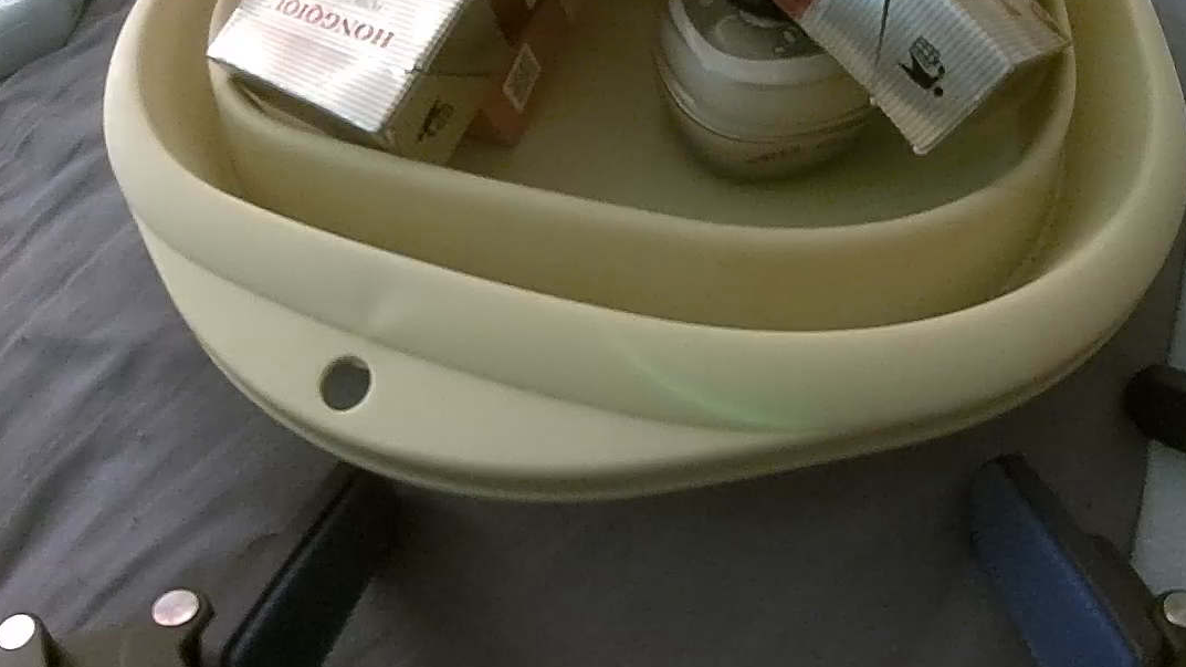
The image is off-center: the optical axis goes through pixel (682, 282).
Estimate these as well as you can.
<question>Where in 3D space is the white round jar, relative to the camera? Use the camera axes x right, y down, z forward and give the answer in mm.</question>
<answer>(11, -31, 108)</answer>
